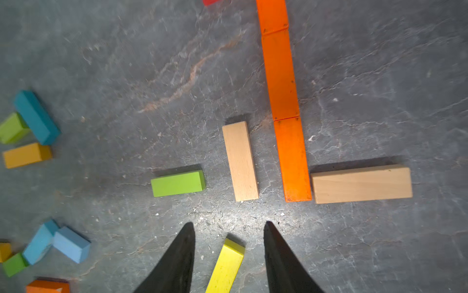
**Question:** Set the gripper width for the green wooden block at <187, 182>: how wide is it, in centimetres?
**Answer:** 2.5 centimetres.

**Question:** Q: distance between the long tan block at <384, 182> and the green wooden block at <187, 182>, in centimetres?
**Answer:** 22.6 centimetres.

